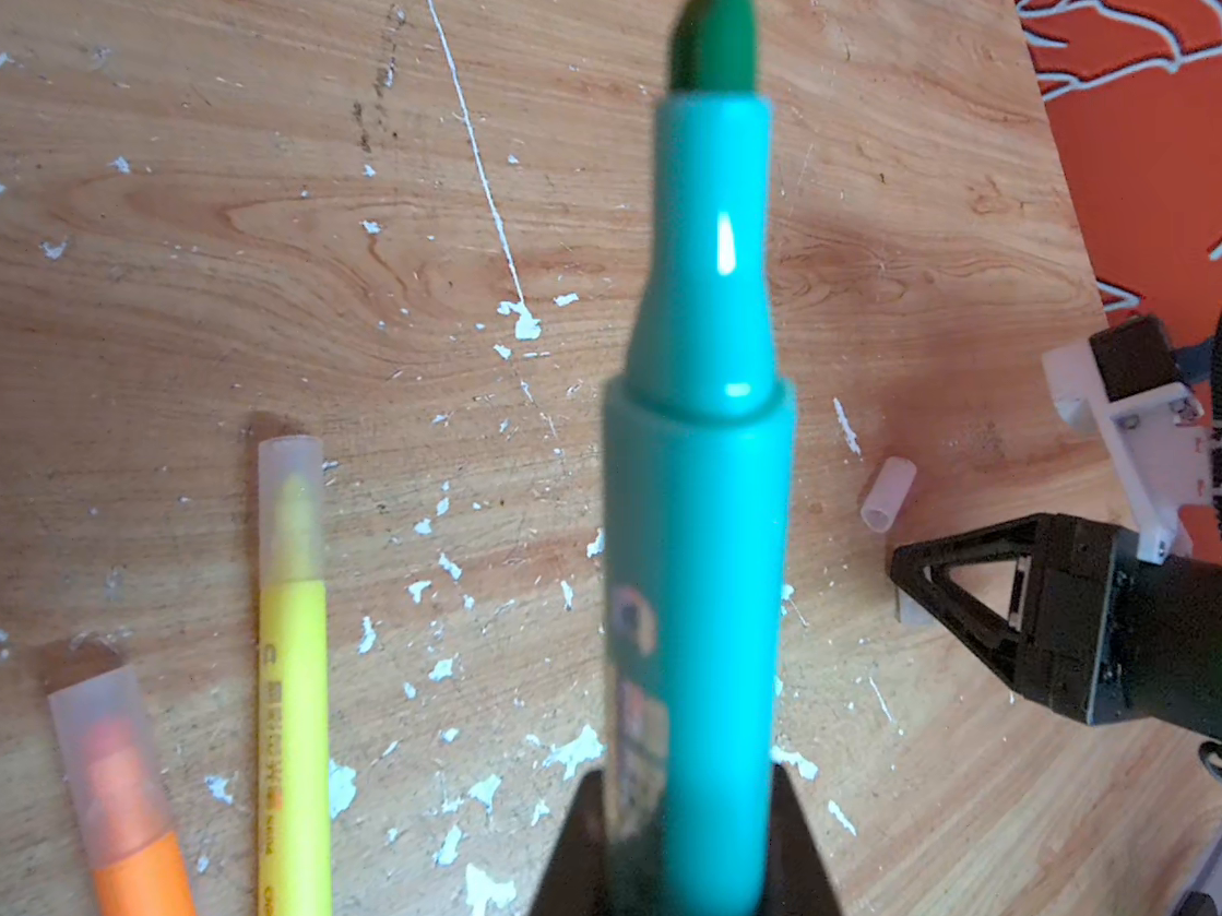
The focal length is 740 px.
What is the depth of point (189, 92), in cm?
20.8
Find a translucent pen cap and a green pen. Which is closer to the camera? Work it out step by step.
Translucent pen cap: at (289, 460), depth ~ 19.4 cm
Green pen: at (697, 396), depth ~ 5.5 cm
Comparison: 5.5 < 19.4
Closer: green pen
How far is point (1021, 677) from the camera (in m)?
0.30
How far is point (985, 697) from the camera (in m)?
0.38
